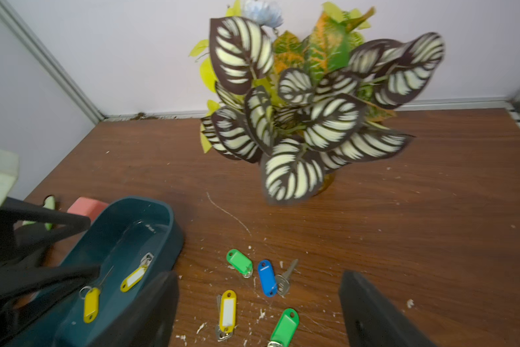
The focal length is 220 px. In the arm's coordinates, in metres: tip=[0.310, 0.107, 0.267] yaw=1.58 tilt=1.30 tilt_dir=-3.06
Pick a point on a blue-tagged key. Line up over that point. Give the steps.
Blue-tagged key: pixel (264, 268)
Where the gripper would land: below the image
Error right in the image ~ -0.038 m
Error up in the image ~ 0.108 m
Image right, in the arm's axes = (cos(yaw), sin(yaw)) = (cos(1.58), sin(1.58)) = (-0.009, 1.000)
Image up, in the arm's axes = (-sin(yaw), cos(yaw)) = (-1.000, -0.009)
Move = error right * image right + error up * image up = -0.038 * (-0.009, 1.000) + 0.108 * (-1.000, -0.009) = (-0.108, -0.039) m
Target = tip + move = (0.310, 0.107) + (-0.108, -0.039) = (0.202, 0.068) m
Length of the move = sqrt((-0.108)**2 + (-0.039)**2) = 0.115 m
Lined up to begin with (within 0.02 m)? 0.115 >= 0.02, so no
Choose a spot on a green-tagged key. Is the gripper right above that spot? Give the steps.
Green-tagged key: pixel (238, 260)
Where the gripper would land: below the image
Error right in the image ~ -0.081 m
Error up in the image ~ 0.126 m
Image right, in the arm's axes = (cos(yaw), sin(yaw)) = (cos(1.58), sin(1.58)) = (-0.009, 1.000)
Image up, in the arm's axes = (-sin(yaw), cos(yaw)) = (-1.000, -0.009)
Move = error right * image right + error up * image up = -0.081 * (-0.009, 1.000) + 0.126 * (-1.000, -0.009) = (-0.125, -0.082) m
Target = tip + move = (0.310, 0.107) + (-0.125, -0.082) = (0.185, 0.025) m
Length of the move = sqrt((-0.125)**2 + (-0.082)**2) = 0.149 m
Lined up (within 0.02 m)? 0.149 >= 0.02, so no
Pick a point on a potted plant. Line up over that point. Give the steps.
Potted plant: pixel (309, 95)
Where the gripper would land: below the image
Error right in the image ~ 0.048 m
Error up in the image ~ 0.132 m
Image right, in the arm's axes = (cos(yaw), sin(yaw)) = (cos(1.58), sin(1.58)) = (-0.009, 1.000)
Image up, in the arm's axes = (-sin(yaw), cos(yaw)) = (-1.000, -0.009)
Move = error right * image right + error up * image up = 0.048 * (-0.009, 1.000) + 0.132 * (-1.000, -0.009) = (-0.132, 0.047) m
Target = tip + move = (0.310, 0.107) + (-0.132, 0.047) = (0.178, 0.154) m
Length of the move = sqrt((-0.132)**2 + 0.047**2) = 0.140 m
Lined up to begin with (within 0.02 m)? 0.140 >= 0.02, so no
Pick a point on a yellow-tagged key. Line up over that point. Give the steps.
Yellow-tagged key: pixel (229, 300)
Where the gripper would land: below the image
Error right in the image ~ -0.092 m
Error up in the image ~ 0.073 m
Image right, in the arm's axes = (cos(yaw), sin(yaw)) = (cos(1.58), sin(1.58)) = (-0.009, 1.000)
Image up, in the arm's axes = (-sin(yaw), cos(yaw)) = (-1.000, -0.009)
Move = error right * image right + error up * image up = -0.092 * (-0.009, 1.000) + 0.073 * (-1.000, -0.009) = (-0.072, -0.093) m
Target = tip + move = (0.310, 0.107) + (-0.072, -0.093) = (0.238, 0.014) m
Length of the move = sqrt((-0.072)**2 + (-0.093)**2) = 0.118 m
Lined up to begin with (within 0.02 m)? 0.118 >= 0.02, so no
